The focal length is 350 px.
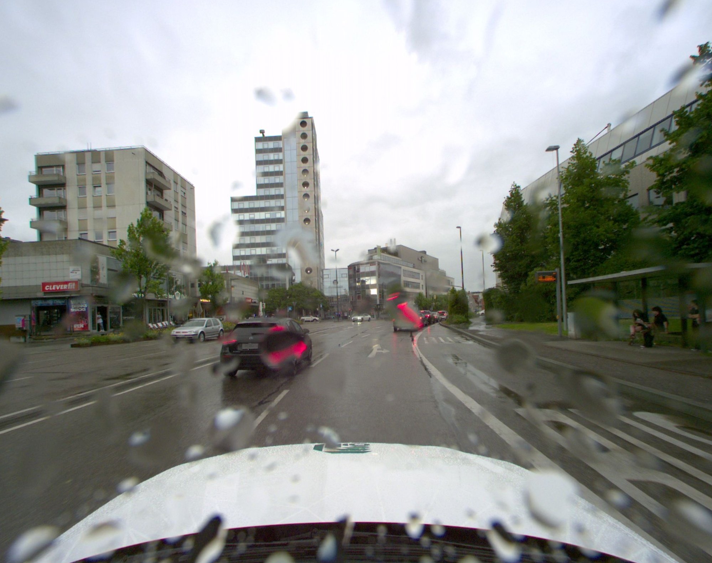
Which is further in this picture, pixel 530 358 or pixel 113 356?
pixel 113 356

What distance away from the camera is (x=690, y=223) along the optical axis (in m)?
16.1

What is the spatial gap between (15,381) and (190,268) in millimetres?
40900

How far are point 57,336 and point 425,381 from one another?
29.7m

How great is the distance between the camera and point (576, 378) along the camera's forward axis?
24.3ft

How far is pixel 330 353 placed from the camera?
40.5ft

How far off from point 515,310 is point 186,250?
48150 mm

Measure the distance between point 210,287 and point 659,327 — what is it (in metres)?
42.4

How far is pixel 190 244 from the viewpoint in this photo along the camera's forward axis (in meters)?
56.3

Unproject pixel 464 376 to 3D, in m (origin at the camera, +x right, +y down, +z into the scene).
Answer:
(2.40, 2.10, 7.64)

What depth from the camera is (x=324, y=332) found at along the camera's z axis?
24.7 m

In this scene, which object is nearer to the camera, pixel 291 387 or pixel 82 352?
pixel 291 387

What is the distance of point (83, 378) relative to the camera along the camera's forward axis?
7917 mm

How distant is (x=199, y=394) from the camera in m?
6.87

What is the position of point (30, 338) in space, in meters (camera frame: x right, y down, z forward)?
(-22.69, 3.92, 22.60)

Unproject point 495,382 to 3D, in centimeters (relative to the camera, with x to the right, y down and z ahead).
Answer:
(281, 203, 699)

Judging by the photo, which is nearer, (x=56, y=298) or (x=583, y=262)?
(x=583, y=262)

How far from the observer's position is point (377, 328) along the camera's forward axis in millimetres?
29353

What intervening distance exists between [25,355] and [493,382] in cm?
1845

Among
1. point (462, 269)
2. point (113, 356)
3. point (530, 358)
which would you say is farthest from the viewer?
point (462, 269)

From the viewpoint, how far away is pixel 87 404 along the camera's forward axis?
18.4 ft

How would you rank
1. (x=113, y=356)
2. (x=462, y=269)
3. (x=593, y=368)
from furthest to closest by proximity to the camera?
1. (x=462, y=269)
2. (x=113, y=356)
3. (x=593, y=368)

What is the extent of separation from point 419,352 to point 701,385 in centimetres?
711
